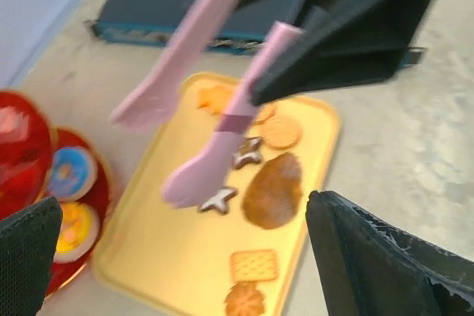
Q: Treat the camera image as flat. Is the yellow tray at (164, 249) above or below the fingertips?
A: below
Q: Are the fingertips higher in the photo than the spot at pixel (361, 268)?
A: yes
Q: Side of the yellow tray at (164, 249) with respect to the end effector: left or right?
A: left
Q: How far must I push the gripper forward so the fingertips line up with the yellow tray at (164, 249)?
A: 6.0in
